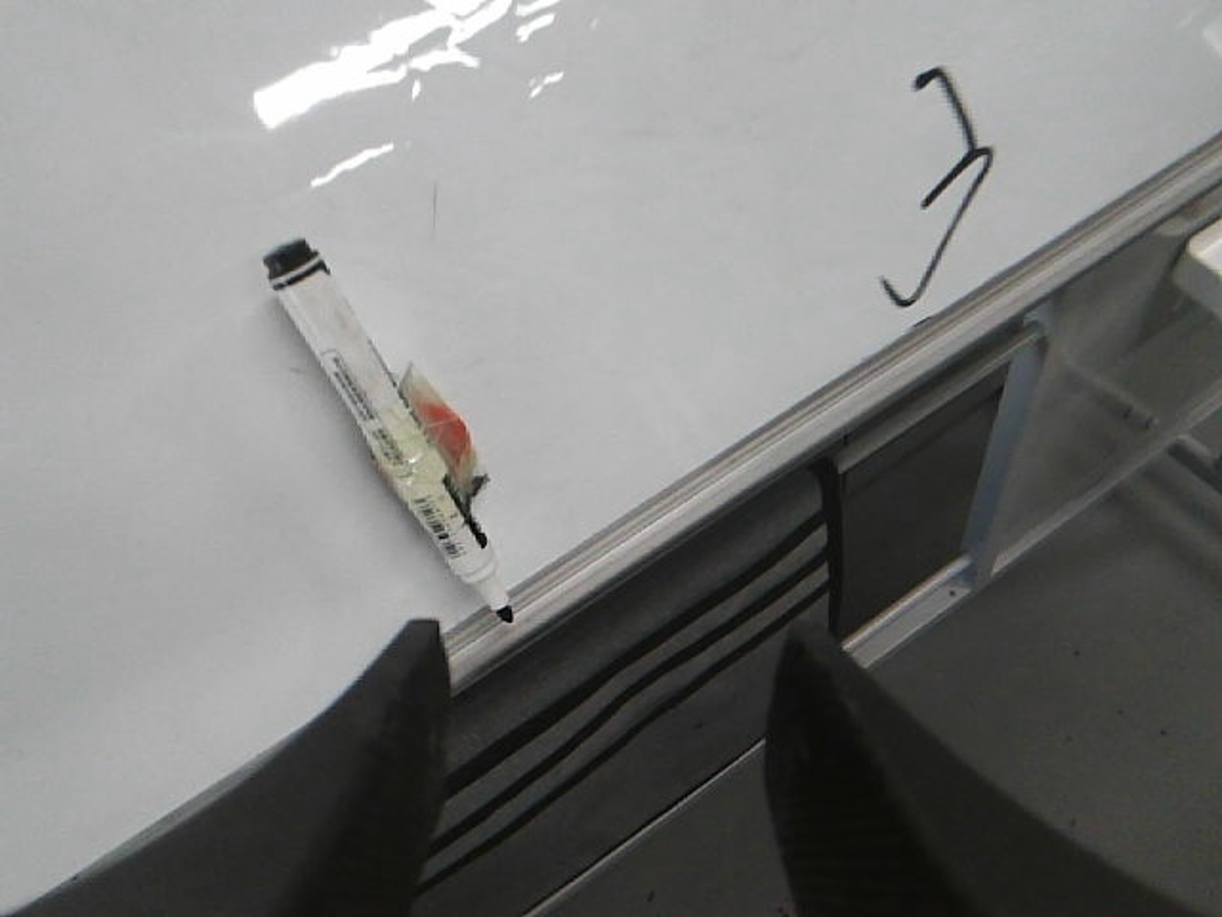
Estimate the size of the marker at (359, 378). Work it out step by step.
Actual size ≈ 13.7 cm
Edge pixels: (280, 246), (507, 622)
Apparent size = √((507 - 280)² + (622 - 246)²) = 439 px
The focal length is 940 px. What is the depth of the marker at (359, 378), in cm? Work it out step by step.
Distance from the camera = focal length × actual size / apparent size = 940 × 13.7 / 439 = 29.3 cm
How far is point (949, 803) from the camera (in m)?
0.08
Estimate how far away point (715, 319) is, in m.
0.33
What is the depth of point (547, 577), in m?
0.33
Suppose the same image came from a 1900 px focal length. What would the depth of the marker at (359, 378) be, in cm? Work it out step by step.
Distance from the camera = focal length × actual size / apparent size = 1900 × 13.7 / 439 = 59.3 cm
